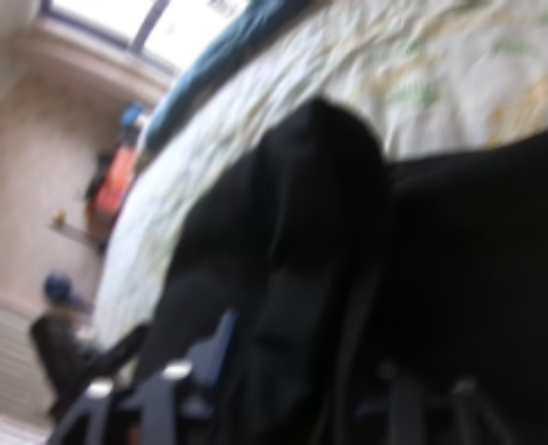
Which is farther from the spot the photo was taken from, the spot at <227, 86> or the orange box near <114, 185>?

the orange box near <114, 185>

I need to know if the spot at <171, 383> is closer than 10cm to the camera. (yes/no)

yes

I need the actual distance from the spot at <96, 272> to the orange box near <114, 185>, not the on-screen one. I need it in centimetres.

71.2cm

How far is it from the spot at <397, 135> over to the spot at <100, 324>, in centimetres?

96.9cm

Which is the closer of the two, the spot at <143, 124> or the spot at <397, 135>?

the spot at <397, 135>

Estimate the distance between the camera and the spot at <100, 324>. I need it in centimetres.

73.4cm

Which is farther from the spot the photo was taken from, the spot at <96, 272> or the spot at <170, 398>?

the spot at <96, 272>

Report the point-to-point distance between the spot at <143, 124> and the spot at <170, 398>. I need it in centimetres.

217.8cm

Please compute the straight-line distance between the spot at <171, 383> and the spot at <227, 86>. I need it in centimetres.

71.3cm

